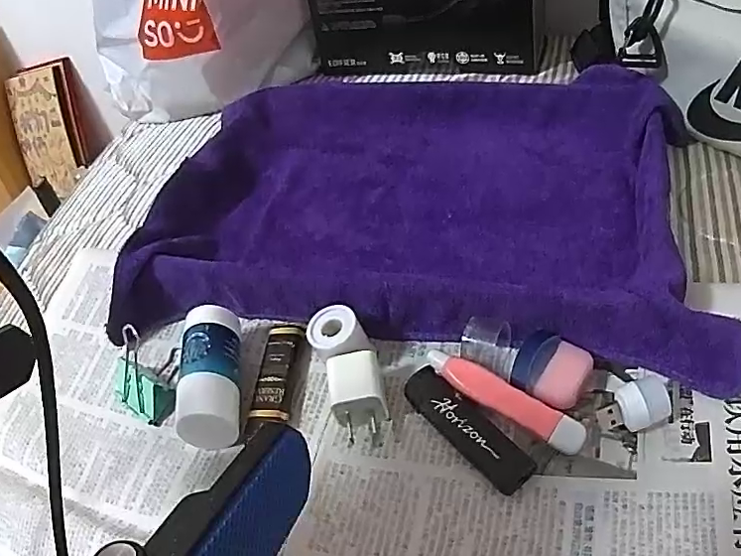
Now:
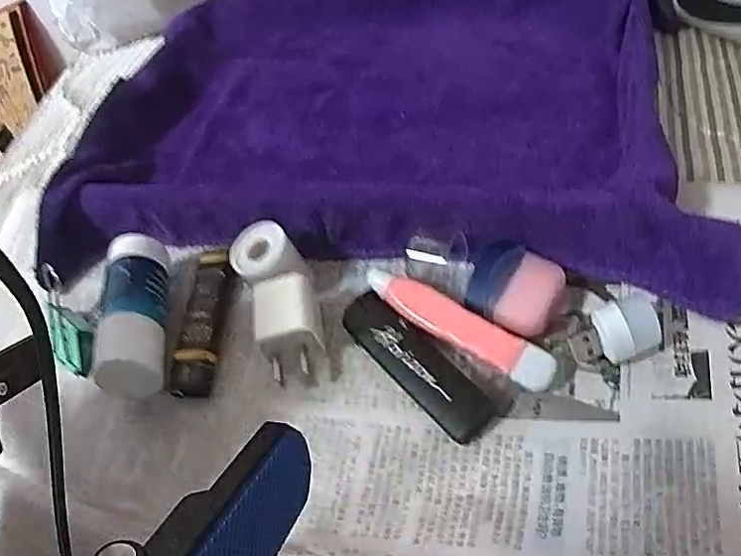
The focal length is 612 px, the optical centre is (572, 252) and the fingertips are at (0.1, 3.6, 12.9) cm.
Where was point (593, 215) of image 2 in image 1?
[617, 312]
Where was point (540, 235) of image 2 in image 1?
[572, 327]
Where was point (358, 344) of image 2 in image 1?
[418, 411]
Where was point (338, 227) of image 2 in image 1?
[400, 313]
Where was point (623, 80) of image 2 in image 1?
[641, 193]
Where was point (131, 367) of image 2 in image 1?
[211, 421]
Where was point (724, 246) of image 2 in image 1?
[723, 337]
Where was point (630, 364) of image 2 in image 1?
[645, 432]
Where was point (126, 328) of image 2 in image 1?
[206, 386]
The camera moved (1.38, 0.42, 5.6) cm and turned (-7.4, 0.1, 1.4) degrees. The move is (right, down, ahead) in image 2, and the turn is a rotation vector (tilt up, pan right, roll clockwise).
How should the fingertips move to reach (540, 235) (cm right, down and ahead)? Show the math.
Match in image 1: (572, 327)
Lens distortion: small
With the camera's turn undone = (572, 327) rotated by (7.4, -0.1, -1.4) degrees = (572, 248)
Parallax in x = 572 - 540 = 32 px
Pixels from centre = 572 - 572 = 0 px
Depth = (focal length * move right - pixels from centre * move ahead) / parallax = (612 * 1.38 - 0 * 5.6) / 32 = (844.56 - 0) / 32 = 844.56 / 32 = 26.4 cm
Right of the camera = (x - centre x) * depth / focal length = (540 - 572) * 26.4 / 612 = -1.4 cm
Down from the camera = (y - centre y) * depth / focal length = (235 - 252) * 26.4 / 612 = -0.7 cm
Offset = (right, down, depth) - fingertips = (-1.4, -0.7, 26.4) - (0.1, 3.6, 12.9) = (-1.5, -4.3, 13.5) cm
Would closing now pinch that exact spot? no
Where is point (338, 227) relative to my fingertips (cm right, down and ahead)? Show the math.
Match in image 1: (400, 313)
Lens distortion: too large to triangulate
Depth ~ 26.0 cm
Right of the camera ~ -10.5 cm
Down from the camera ~ -1.1 cm
Offset = (right, down, depth) - fingertips = (-10.5, -1.1, 26.0) - (0.1, 3.6, 12.9) = (-10.6, -4.7, 13.1) cm
Would closing now pinch that exact spot? no
